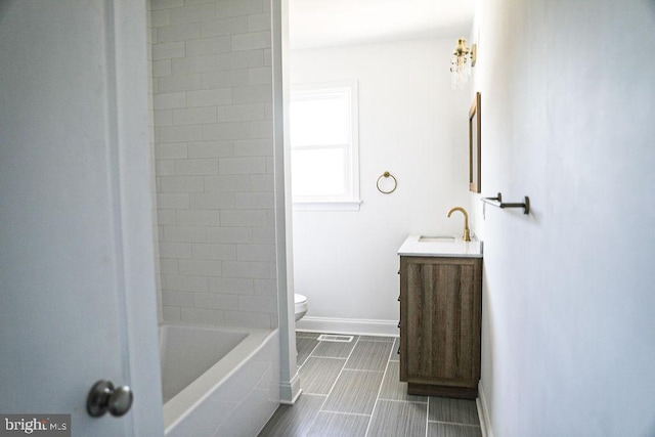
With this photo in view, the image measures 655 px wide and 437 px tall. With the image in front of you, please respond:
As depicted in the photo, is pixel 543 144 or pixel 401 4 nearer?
pixel 543 144

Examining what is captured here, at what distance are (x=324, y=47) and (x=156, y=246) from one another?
2277 mm

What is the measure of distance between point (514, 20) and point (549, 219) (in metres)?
0.83

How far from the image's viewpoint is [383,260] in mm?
4047

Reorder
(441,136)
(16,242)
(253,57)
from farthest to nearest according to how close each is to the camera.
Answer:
(441,136) → (253,57) → (16,242)

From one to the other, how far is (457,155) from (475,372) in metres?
1.81

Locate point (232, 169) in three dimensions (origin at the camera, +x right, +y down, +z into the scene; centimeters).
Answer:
(-56, -29, 275)

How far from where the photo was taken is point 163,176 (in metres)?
2.85

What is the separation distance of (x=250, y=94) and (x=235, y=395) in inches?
64.8

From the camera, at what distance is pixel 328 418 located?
261 cm

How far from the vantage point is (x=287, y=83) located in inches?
109

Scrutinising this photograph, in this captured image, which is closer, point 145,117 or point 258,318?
point 145,117

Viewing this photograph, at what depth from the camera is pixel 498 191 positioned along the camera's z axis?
6.37 feet

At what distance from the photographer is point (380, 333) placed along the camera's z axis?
4074mm

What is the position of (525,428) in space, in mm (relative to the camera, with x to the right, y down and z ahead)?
(580, 615, 1350)

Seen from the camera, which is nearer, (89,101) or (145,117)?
(89,101)

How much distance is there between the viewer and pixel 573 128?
0.89 meters

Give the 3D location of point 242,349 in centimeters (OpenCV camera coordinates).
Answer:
(-46, 70, 246)

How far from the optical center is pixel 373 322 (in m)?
4.08

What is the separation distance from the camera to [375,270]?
4.07 metres

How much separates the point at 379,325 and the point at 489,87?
241cm

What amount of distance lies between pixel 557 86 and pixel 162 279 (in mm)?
2563

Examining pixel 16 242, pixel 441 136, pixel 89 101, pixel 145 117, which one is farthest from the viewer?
pixel 441 136
